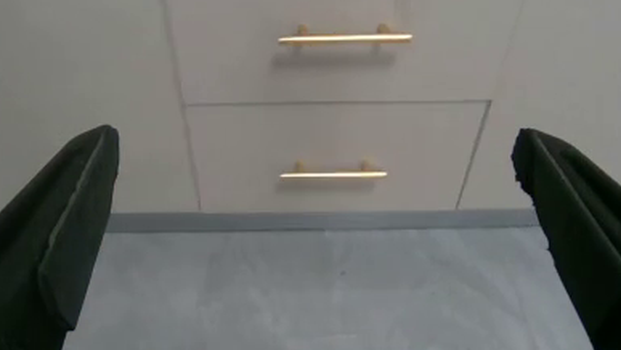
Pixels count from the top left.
| distance between the drawers at 344,20 and the spot at pixel 260,281 | 0.43 m |
| closer one (the spot at pixel 244,328, the spot at pixel 153,47) | The spot at pixel 153,47 |
| range to the spot at pixel 568,63 | 0.68 m |
| farther target (the spot at pixel 445,193, the spot at pixel 487,58) | The spot at pixel 445,193 |
| farther of the drawers at 344,20 and the spot at pixel 573,85 | The spot at pixel 573,85 |
